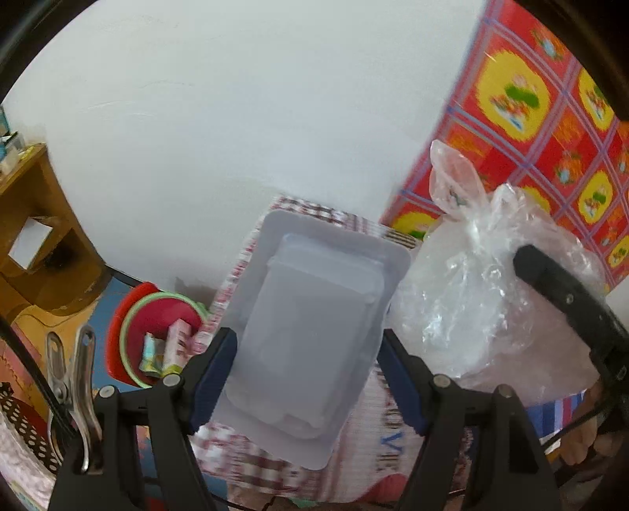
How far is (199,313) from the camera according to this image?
51.4cm

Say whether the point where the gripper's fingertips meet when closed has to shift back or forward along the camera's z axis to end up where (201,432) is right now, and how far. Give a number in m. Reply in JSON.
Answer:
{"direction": "forward", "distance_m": 0.047}

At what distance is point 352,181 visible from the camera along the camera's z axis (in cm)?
33.6

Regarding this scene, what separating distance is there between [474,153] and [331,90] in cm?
19.9

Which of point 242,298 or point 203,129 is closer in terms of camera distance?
point 242,298

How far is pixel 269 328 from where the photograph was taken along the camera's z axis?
0.112m

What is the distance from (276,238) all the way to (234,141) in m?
0.279

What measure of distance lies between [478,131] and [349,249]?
10.52 inches

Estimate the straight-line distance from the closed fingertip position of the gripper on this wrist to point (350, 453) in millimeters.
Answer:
171

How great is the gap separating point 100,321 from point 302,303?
1.249 meters

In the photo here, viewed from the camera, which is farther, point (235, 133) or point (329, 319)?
point (235, 133)

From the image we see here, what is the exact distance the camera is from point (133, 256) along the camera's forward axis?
72.7cm

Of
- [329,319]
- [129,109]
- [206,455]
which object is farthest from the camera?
[129,109]

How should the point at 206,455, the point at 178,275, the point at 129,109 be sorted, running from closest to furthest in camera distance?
1. the point at 206,455
2. the point at 129,109
3. the point at 178,275

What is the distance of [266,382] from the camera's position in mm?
106

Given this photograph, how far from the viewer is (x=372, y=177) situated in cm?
32.2

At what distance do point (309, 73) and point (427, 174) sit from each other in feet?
0.668

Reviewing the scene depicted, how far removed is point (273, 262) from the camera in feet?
0.396

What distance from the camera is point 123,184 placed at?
17.25 inches

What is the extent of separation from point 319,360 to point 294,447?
0.167 ft

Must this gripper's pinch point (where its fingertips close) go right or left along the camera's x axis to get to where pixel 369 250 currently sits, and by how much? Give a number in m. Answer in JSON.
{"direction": "right", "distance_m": 0.031}

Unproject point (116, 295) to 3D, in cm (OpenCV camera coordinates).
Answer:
(-93.1, 13.2, 92.8)

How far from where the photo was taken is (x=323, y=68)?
21.1 centimetres

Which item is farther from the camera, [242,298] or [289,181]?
[289,181]

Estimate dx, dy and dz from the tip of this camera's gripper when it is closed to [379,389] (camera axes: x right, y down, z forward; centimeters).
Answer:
(8.5, 9.9, 10.6)

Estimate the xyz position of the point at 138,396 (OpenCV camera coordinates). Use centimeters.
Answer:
(-6.0, 4.6, 6.3)

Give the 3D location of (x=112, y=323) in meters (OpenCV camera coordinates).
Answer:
(-0.470, 0.134, 0.442)
